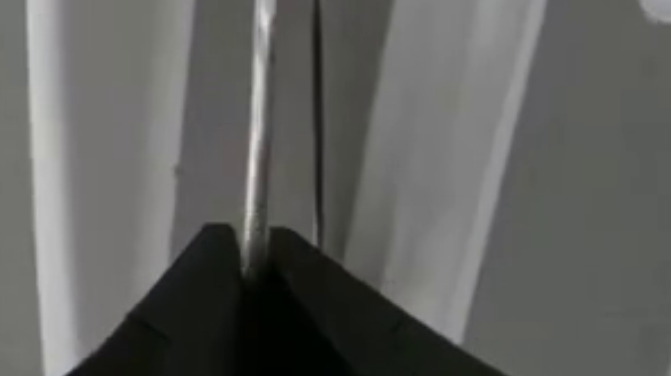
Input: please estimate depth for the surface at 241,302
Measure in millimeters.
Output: 79 mm.
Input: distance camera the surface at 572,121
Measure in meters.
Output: 0.133 m.
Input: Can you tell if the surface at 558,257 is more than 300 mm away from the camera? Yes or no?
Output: No.
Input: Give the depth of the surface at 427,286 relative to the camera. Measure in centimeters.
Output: 14.6 cm.
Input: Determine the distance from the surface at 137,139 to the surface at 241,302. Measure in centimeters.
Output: 7.3 cm.
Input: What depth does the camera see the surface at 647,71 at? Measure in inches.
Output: 5.1 in.
